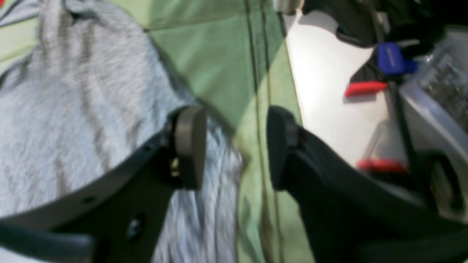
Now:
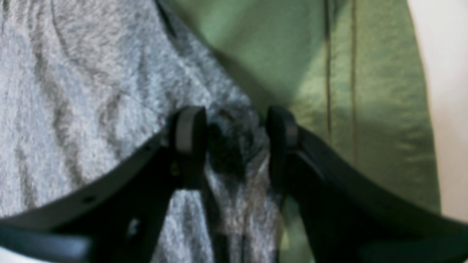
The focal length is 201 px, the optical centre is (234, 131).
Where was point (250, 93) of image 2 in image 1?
[222, 124]
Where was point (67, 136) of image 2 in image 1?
[101, 149]
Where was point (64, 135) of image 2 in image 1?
[100, 148]
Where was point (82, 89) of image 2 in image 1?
[118, 119]
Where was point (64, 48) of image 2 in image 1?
[107, 94]
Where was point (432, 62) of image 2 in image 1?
[316, 109]
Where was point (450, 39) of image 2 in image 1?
[324, 98]
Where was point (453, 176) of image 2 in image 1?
hidden
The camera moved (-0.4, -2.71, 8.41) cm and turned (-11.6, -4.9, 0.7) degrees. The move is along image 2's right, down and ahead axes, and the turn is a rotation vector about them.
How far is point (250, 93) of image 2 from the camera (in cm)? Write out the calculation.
Same point in image 1: (222, 124)
Lens distortion: small
Without the rotation = (222, 124) rotated by (11.6, 4.9, -0.7) degrees = (239, 82)
Shift in x = 239 − 250 = -11 px
Pixels from centre = 239 − 234 = 5 px
Depth = (focal length × move right − pixels from centre × move ahead) ÷ shift = (201 × (-0.4) − 5 × 8.41) ÷ (-11) = (-80.4 − 42.05) ÷ (-11) = -122.45 ÷ (-11) = 11.1 cm
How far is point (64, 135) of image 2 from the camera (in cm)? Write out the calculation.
Same point in image 1: (100, 148)
Lens distortion: small
Without the rotation = (100, 148) rotated by (11.6, 4.9, -0.7) degrees = (123, 109)
Shift in x = 123 − 64 = 59 px
Pixels from centre = 123 − 234 = -111 px
Depth = (focal length × move right − pixels from centre × move ahead) ÷ shift = (201 × (-0.4) − (-111) × 8.41) ÷ 59 = (-80.4 − (-933.51)) ÷ 59 = 853.11 ÷ 59 = 14.5 cm
